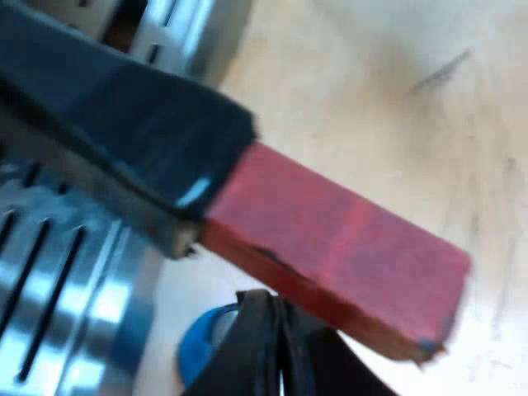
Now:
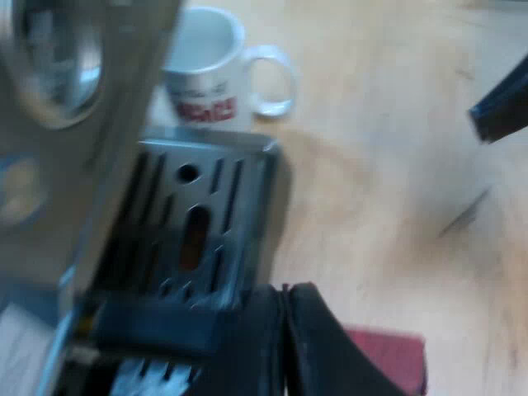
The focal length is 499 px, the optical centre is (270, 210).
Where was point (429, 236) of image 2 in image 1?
[402, 89]
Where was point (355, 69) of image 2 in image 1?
out of view
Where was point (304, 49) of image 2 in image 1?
out of view
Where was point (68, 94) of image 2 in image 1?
out of view
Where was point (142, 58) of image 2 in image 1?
out of view
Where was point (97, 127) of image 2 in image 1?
out of view
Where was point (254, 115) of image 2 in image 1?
out of view
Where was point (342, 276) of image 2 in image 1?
[300, 120]
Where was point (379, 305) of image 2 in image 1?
[339, 155]
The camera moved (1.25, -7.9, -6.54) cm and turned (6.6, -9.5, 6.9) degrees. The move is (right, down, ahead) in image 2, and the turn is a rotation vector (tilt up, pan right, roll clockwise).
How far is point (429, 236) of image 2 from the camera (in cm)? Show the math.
Match in image 1: (402, 89)
Lens distortion: small
Corrected for the turn = (402, 89) rotated by (-6.6, 9.5, -6.9) degrees = (478, 123)
Shift in y = 123 − 236 = -113 px
Pixels from centre = 123 − 210 = -87 px
Depth = (focal length × move down − pixels from centre × move ahead) / shift = (499 × (-7.9) − (-87) × (-6.54)) / (-113) = (-3942.1 − 568.98) / (-113) = -4511.08 / (-113) = 39.9 cm
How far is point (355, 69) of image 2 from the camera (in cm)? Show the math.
Match in image 1: out of view, so can't triangulate
Depth ≈ 51.0 cm
